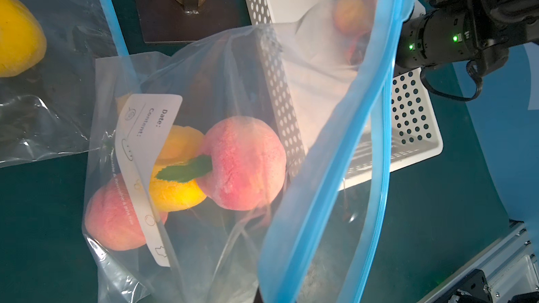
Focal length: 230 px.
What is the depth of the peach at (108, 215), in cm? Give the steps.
Real size: about 5.8 cm
Endpoints: (99, 189), (121, 250)
Size in pixels = sqrt((121 - 99)^2 + (250 - 189)^2) = 65 px
Distance from the camera = focal length * real size / size in pixels = 230 * 5.8 / 65 = 20.5 cm
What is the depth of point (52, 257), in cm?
23.6
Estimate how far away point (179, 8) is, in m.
0.317
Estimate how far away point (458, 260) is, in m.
0.455
